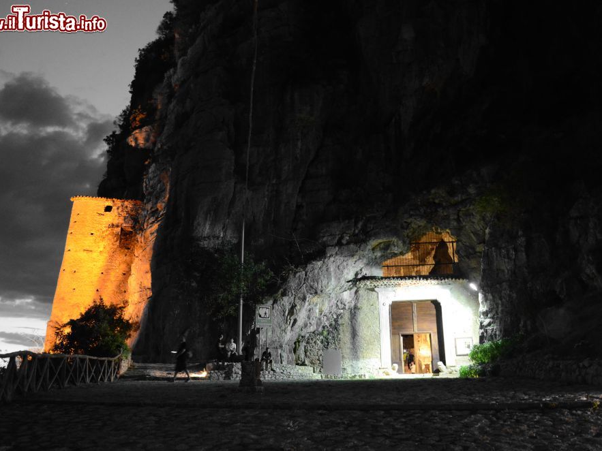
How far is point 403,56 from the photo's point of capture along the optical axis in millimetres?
24188

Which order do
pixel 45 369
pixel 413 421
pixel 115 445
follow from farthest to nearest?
1. pixel 45 369
2. pixel 413 421
3. pixel 115 445

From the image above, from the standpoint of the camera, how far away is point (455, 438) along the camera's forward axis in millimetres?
5201

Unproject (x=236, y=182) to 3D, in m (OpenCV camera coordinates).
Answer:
(-3.61, -2.38, 25.15)

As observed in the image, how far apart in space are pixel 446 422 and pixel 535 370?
26.7ft

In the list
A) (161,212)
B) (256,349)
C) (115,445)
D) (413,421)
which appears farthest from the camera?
(161,212)

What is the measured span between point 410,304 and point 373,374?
4.08m

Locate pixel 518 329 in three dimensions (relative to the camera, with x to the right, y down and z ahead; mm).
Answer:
(8050, 3849, 16526)

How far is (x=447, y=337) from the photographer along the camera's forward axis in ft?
71.2

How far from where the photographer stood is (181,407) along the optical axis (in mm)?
7538

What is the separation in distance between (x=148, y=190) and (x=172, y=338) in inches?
512

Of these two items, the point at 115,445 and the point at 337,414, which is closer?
the point at 115,445

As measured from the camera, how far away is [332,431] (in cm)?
565

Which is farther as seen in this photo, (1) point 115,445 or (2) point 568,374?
(2) point 568,374

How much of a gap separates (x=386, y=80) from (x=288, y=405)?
2114 centimetres

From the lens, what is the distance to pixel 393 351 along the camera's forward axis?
22.5 metres

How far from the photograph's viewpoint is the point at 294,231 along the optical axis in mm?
23758

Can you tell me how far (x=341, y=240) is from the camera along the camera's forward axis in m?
22.4

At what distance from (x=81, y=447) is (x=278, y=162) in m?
21.0

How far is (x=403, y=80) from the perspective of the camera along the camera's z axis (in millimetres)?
24017

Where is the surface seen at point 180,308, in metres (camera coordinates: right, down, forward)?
(-6.17, 4.27, 23.09)

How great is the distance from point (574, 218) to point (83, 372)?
16604 mm

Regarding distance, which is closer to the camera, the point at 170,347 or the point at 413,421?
the point at 413,421
